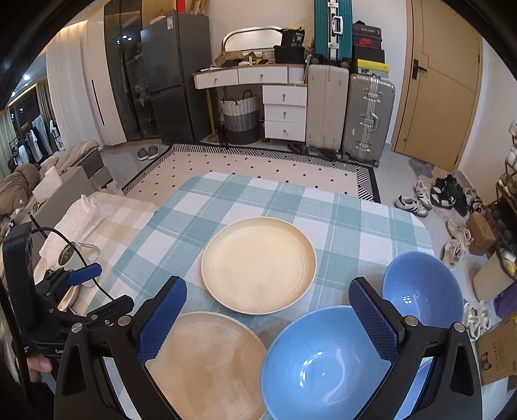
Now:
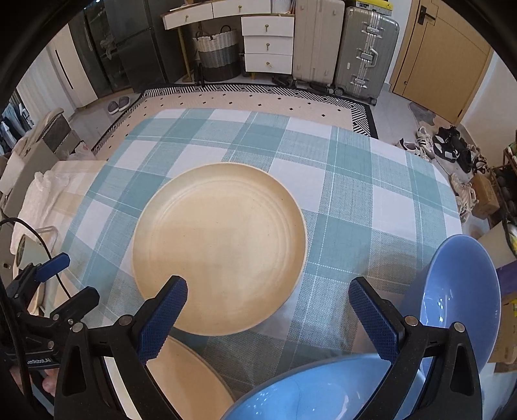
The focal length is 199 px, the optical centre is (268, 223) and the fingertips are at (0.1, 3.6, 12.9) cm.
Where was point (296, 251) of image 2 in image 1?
[310, 271]
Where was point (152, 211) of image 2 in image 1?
[213, 245]
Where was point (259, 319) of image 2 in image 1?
[282, 307]
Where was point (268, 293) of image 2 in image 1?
[291, 294]
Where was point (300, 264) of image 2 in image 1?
[311, 278]
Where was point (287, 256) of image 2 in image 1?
[303, 273]
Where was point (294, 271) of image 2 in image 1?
[307, 282]
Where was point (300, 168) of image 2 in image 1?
[312, 222]
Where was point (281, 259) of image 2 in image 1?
[299, 275]
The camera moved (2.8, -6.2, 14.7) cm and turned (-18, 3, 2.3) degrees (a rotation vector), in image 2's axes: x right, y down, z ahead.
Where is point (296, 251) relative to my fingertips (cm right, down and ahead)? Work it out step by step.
Same point in image 1: (310, 271)
Lens distortion: small
Corrected for the turn = (310, 271) rotated by (18, -3, -2.3) degrees = (299, 206)
Shift in y = 206 − 251 = -45 px
Pixels from centre = 206 − 223 = -17 px
Depth = (focal length × move down − pixels from centre × move ahead) / shift = (199 × (-6.2) − (-17) × 14.7) / (-45) = (-1233.8 − (-249.9)) / (-45) = -983.9 / (-45) = 21.9 cm
Right of the camera = (x − centre x) × depth / focal length = (296 − 268) × 21.9 / 199 = 3.1 cm
Down from the camera = (y − centre y) × depth / focal length = (251 − 223) × 21.9 / 199 = 3.1 cm
Offset = (right, down, depth) − fingertips = (3.1, 3.1, 21.9) − (0.1, 3.6, 12.9) = (3.0, -0.5, 9.0) cm
Is that point where the fingertips would close? no
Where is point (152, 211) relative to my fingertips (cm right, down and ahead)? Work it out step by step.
Same point in image 1: (213, 245)
Lens distortion: too large to triangulate
Estimated depth ≈ 23.7 cm
Right of the camera ≈ -15.8 cm
Down from the camera ≈ -1.7 cm
Offset = (right, down, depth) − fingertips = (-15.8, -1.7, 23.7) − (0.1, 3.6, 12.9) = (-15.9, -5.3, 10.8) cm
Is that point where the fingertips would close? no
